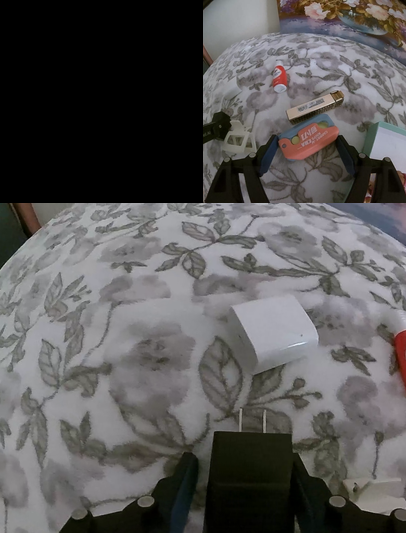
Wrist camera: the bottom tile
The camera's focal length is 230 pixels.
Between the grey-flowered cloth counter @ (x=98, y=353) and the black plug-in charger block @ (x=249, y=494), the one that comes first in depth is the black plug-in charger block.
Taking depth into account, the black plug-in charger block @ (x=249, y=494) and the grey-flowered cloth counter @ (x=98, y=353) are 0.14 metres apart.
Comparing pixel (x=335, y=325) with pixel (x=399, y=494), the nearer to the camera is pixel (x=399, y=494).
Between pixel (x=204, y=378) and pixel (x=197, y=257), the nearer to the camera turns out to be pixel (x=204, y=378).
